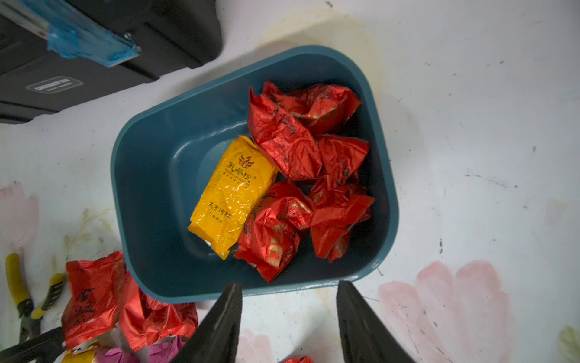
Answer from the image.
camera depth of the point at (276, 309) (centimeters) ... 23
the point at (163, 265) or the point at (289, 101) nearer camera ... point at (289, 101)
measured depth of the point at (268, 340) (centimeters) ... 23
